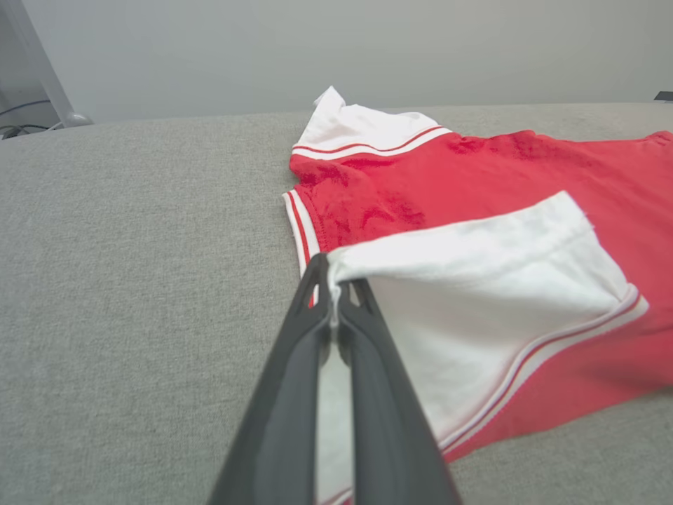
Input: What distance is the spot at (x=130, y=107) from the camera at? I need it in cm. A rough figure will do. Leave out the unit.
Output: 55
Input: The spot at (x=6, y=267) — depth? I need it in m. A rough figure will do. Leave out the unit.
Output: 0.22
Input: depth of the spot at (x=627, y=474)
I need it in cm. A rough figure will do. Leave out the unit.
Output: 18
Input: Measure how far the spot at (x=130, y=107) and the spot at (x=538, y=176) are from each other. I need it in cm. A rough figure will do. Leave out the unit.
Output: 61
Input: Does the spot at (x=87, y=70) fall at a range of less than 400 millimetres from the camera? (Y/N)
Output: N.
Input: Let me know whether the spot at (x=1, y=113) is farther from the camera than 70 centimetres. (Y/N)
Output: Y.
